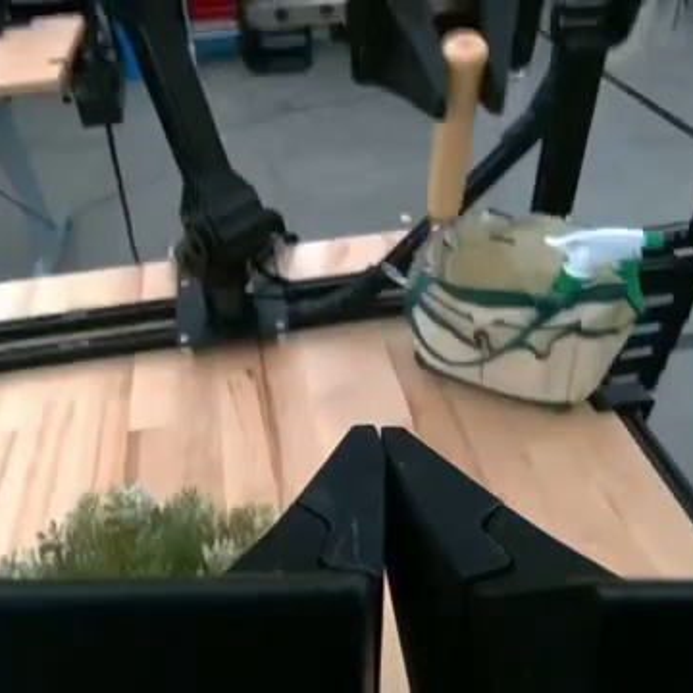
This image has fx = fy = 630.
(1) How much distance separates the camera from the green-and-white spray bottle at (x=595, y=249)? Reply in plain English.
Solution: I'd estimate 544 mm.
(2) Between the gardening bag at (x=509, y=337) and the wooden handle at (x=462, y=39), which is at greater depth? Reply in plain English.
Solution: The gardening bag is further.
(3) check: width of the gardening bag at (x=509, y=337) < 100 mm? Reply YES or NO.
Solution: NO
